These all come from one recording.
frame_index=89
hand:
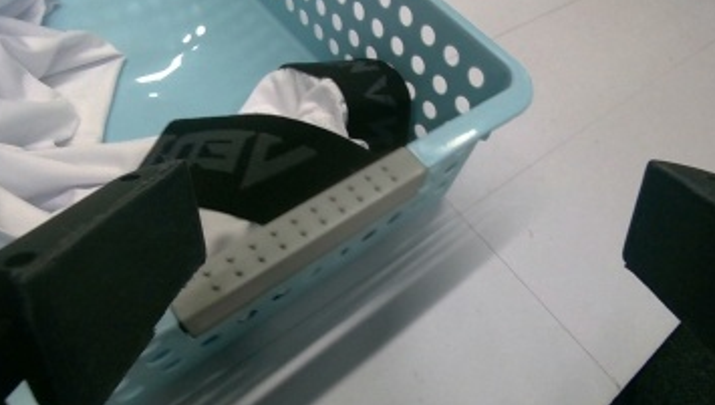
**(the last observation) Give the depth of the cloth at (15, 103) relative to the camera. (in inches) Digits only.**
7.9

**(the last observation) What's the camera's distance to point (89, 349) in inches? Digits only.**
2.4

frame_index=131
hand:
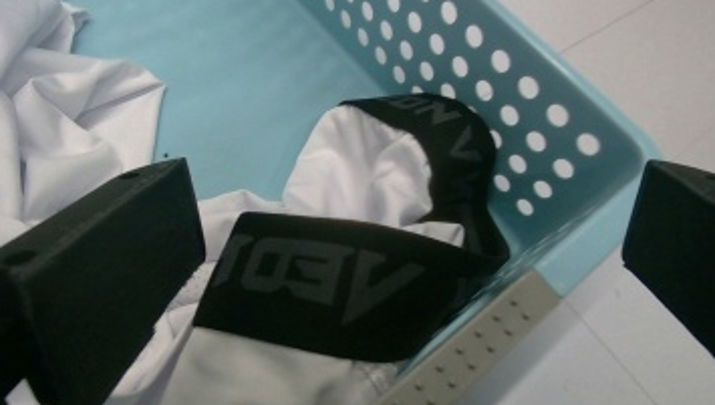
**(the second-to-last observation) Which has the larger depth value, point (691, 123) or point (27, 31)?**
point (691, 123)

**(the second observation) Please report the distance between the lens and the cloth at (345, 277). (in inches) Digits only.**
4.4

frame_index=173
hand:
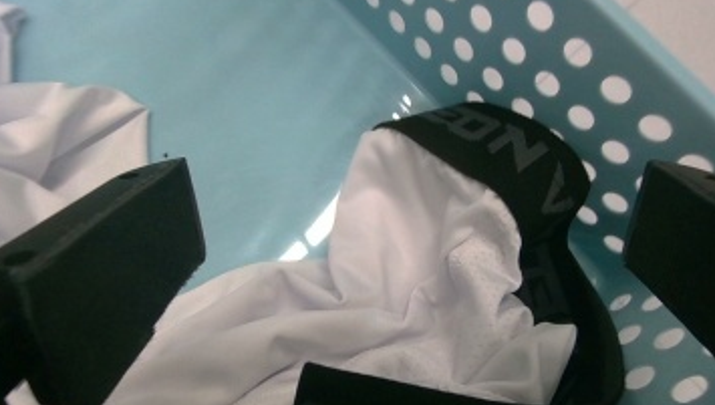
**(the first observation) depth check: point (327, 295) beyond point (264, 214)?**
Yep

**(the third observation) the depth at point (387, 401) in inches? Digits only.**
3.5

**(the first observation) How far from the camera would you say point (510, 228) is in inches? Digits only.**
8.8

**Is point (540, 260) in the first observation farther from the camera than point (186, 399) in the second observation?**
Yep

